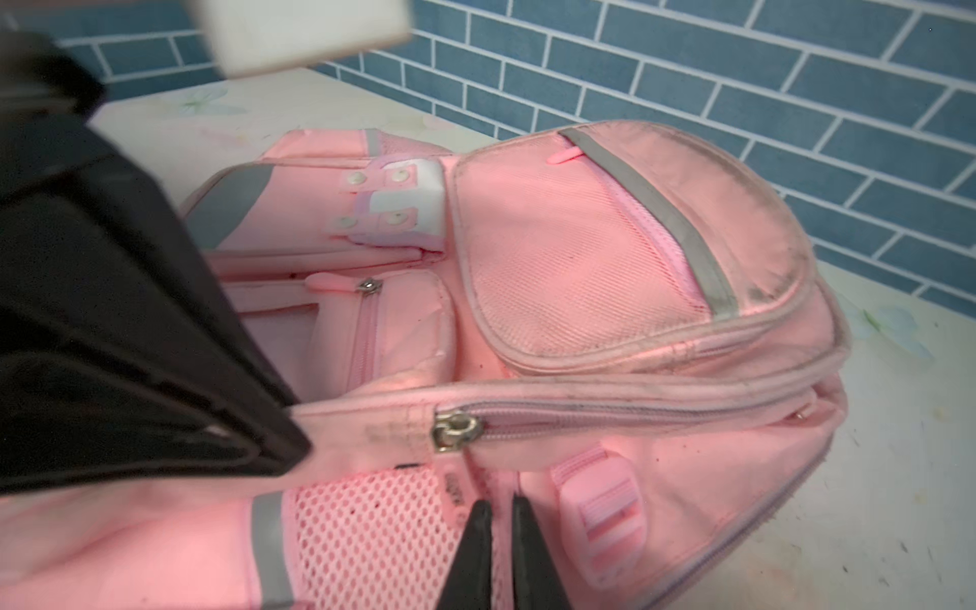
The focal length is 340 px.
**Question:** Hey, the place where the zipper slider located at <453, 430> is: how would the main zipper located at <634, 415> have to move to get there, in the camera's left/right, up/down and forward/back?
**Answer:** 5.5 cm left / 0.2 cm down / 1.0 cm back

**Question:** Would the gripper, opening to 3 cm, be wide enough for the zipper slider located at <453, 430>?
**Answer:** yes

